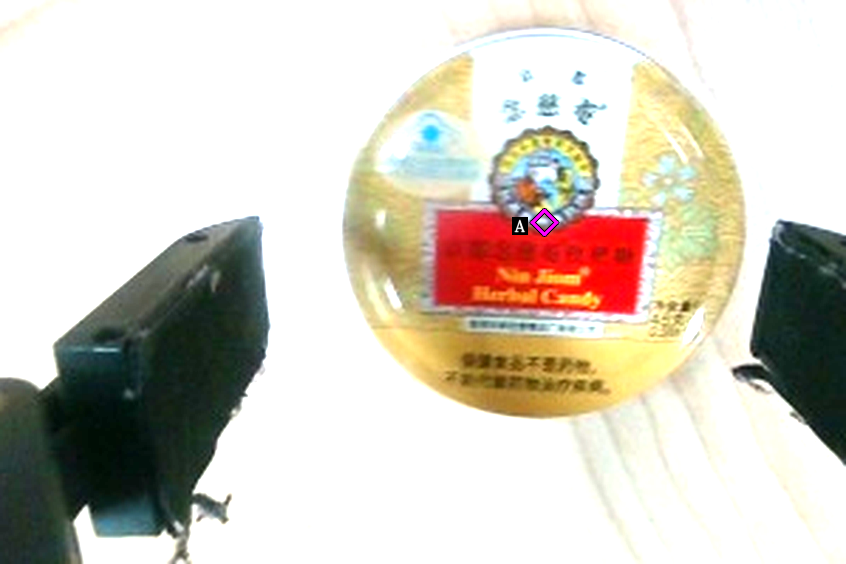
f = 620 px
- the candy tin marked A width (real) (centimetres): 7
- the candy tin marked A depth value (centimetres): 10
